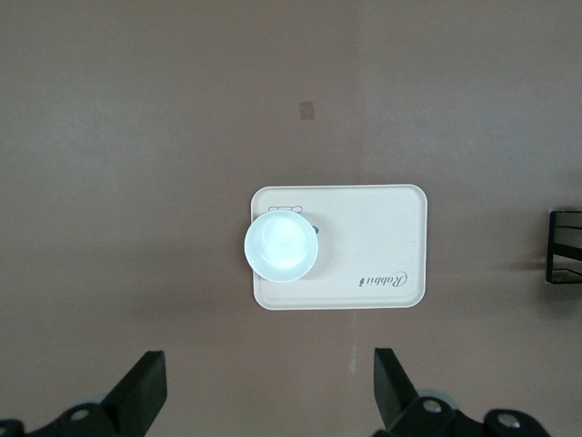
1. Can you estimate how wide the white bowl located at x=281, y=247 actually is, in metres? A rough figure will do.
About 0.12m.
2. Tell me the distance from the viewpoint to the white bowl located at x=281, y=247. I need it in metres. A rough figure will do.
About 0.61m.
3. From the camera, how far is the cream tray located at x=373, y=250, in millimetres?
About 626mm.
